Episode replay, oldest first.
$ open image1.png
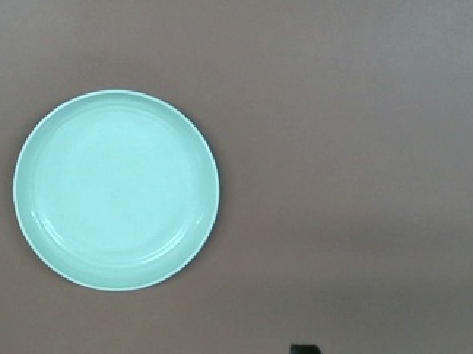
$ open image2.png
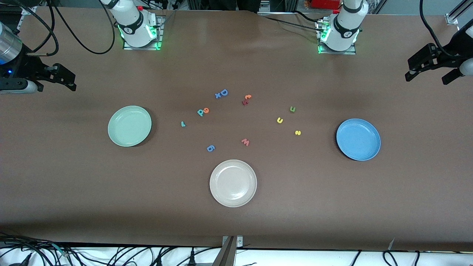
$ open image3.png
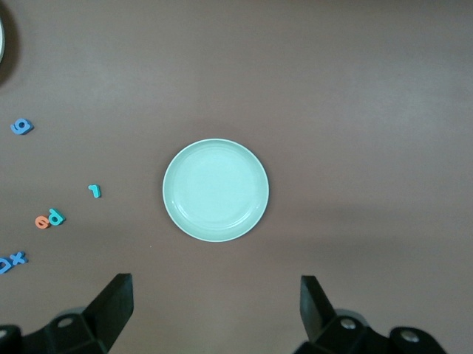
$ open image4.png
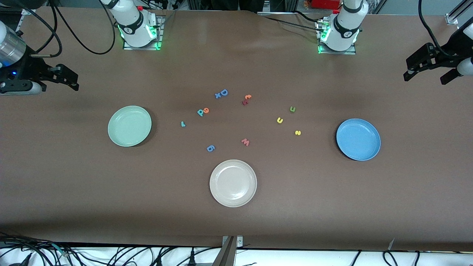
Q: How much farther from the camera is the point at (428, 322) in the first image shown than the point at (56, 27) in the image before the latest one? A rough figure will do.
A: 5in
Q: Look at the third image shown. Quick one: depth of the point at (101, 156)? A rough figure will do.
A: approximately 22in
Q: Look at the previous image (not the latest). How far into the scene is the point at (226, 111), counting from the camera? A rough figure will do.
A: approximately 21in
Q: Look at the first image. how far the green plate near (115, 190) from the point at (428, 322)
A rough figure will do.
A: approximately 14in
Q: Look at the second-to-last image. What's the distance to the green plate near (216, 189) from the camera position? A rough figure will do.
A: approximately 22in
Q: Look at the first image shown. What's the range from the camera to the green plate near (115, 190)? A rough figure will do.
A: approximately 22in
